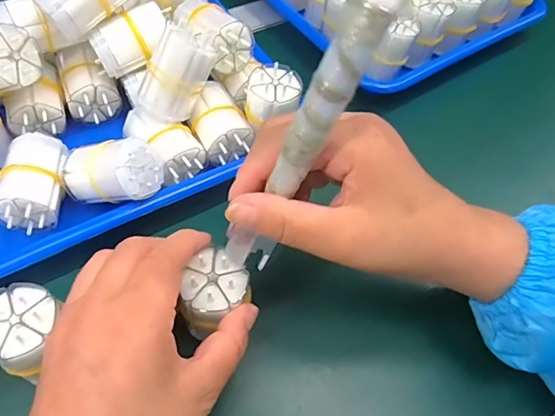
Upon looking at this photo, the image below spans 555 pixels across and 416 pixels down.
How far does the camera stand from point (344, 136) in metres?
0.21

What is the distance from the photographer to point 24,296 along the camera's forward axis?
0.23m

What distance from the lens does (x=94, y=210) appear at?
31.7cm

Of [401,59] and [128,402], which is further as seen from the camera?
[401,59]

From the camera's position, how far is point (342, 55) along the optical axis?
169 millimetres

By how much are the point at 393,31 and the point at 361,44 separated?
226 mm

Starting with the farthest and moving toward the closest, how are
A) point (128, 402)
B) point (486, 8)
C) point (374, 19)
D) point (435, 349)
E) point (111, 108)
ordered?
1. point (486, 8)
2. point (111, 108)
3. point (435, 349)
4. point (128, 402)
5. point (374, 19)

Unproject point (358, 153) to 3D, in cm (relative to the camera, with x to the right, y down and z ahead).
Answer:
(3.7, -2.5, 20.8)

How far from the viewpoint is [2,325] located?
8.73 inches

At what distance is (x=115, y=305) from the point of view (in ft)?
0.64

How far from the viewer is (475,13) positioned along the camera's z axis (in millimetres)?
415

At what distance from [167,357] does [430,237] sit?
13.2 cm

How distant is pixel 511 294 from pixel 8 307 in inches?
10.15

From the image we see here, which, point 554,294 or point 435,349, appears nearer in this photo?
point 554,294

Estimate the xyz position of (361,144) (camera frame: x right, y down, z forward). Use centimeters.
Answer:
(3.8, -2.9, 20.8)

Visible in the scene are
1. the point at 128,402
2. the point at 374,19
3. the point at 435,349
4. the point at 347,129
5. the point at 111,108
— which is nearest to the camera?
the point at 374,19

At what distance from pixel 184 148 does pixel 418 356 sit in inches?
8.47

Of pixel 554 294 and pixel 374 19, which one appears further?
pixel 554 294

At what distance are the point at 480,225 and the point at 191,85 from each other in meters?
0.20

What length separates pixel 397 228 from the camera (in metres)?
0.21

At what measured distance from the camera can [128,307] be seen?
7.65 inches

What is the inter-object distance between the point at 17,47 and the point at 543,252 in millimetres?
339

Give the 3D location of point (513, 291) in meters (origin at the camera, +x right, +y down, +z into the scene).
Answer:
(0.123, 0.044, 0.240)
